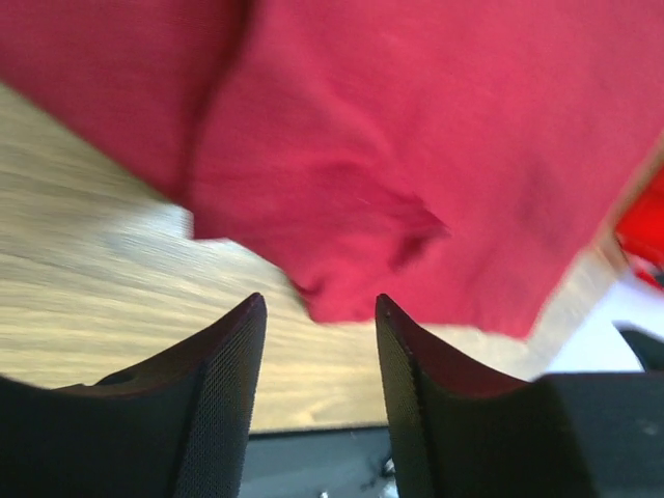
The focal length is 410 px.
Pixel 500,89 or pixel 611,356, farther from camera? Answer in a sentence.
Depth comparison of pixel 500,89 and pixel 611,356: the farther is pixel 611,356.
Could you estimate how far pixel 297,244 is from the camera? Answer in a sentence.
The photo places pixel 297,244 at a depth of 0.202m.
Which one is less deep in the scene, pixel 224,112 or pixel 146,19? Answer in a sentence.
Comparing pixel 224,112 with pixel 146,19, the nearer to the camera is pixel 146,19.
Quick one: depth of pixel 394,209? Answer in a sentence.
The camera is separated from pixel 394,209 by 0.216m.
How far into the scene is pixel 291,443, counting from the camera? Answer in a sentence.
The camera's distance to pixel 291,443 comes out to 0.317m.
